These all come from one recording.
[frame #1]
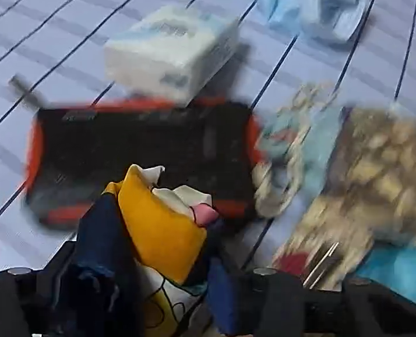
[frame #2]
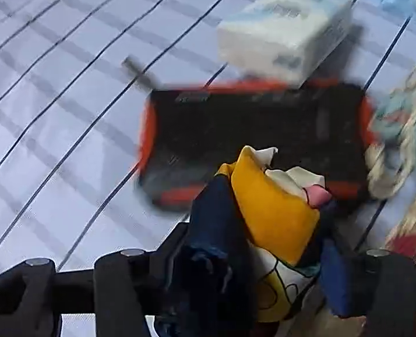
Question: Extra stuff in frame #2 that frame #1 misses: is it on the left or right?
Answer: left

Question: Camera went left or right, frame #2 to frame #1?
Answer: right

